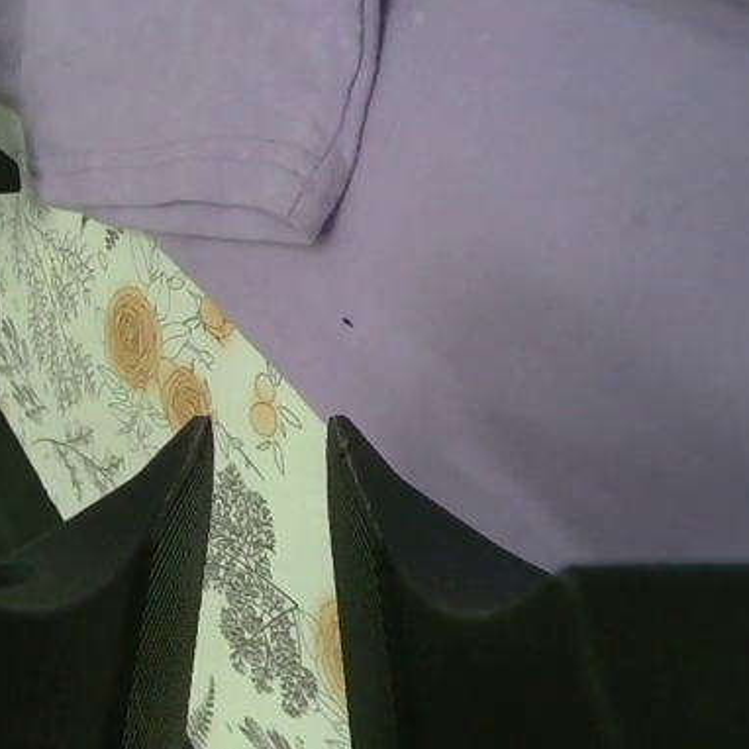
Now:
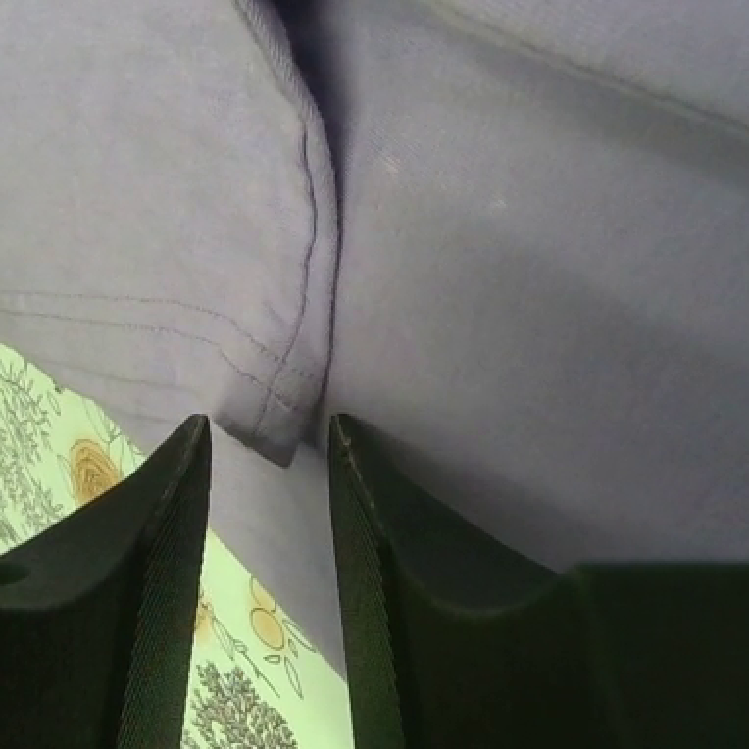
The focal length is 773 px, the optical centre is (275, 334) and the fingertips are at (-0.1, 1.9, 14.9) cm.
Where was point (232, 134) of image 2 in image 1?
out of view
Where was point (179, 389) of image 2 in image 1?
[230, 206]
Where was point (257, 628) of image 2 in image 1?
[255, 421]
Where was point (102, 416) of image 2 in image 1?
[149, 254]
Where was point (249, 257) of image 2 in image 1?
[306, 92]
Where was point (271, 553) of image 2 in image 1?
[284, 334]
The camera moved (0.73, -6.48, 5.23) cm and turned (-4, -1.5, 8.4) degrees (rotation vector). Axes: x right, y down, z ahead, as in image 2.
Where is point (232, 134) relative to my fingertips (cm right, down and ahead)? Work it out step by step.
Same point in image 1: out of view, so can't triangulate
Depth by eye ≈ 15.0 cm
Right of the camera = (x − centre x) × depth ÷ focal length = (232 − 275) × 15.0 ÷ 773 = -0.8 cm
Down from the camera = (y − centre y) × depth ÷ focal length = (134 − 334) × 15.0 ÷ 773 = -3.9 cm
From the fingertips = (right, down, depth) − fingertips = (-0.8, -3.9, 15.0) − (-0.1, 1.9, 14.9) = (-0.7, -5.8, 0.1) cm
Is that point where the fingertips would close? no
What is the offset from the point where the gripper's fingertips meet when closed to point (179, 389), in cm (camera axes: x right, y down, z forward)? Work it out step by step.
Same point in image 1: (230, 206)
Lens distortion: small
Without the rotation = (230, 206) rotated by (4, 1.5, -8.4) degrees = (227, 157)
Shift in y = 157 − 389 = -232 px
Pixels from centre = 157 − 334 = -177 px
Depth = (focal length × move down − pixels from centre × move ahead) ÷ shift = (773 × (-6.48) − (-177) × 5.23) ÷ (-232) = (-5009.04 − (-925.71)) ÷ (-232) = -4083.33 ÷ (-232) = 17.6 cm
Right of the camera = (x − centre x) × depth ÷ focal length = (179 − 275) × 17.6 ÷ 773 = -2.2 cm
Down from the camera = (y − centre y) × depth ÷ focal length = (389 − 334) × 17.6 ÷ 773 = 1.3 cm
From the fingertips = (right, down, depth) − fingertips = (-2.2, 1.3, 17.6) − (-0.1, 1.9, 14.9) = (-2.1, -0.6, 2.7) cm
Is that point where the fingertips would close? no
